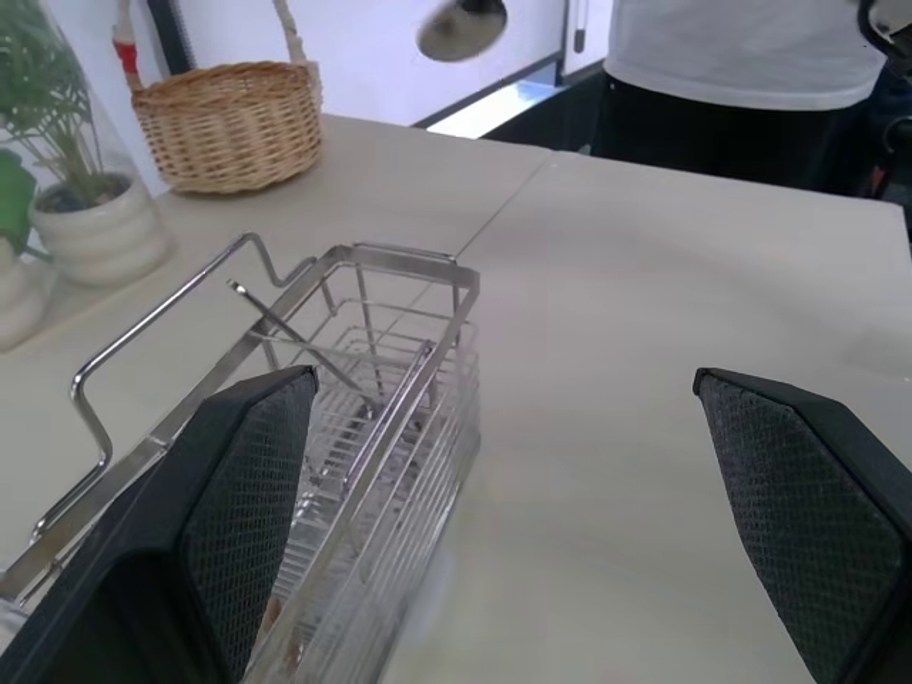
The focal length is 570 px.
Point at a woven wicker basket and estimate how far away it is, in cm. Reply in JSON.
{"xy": [227, 128], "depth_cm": 57.9}
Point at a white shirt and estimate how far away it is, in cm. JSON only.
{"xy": [743, 56], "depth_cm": 76.0}
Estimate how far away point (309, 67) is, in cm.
65.8
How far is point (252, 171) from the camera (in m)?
0.605
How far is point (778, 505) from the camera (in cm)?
7.7
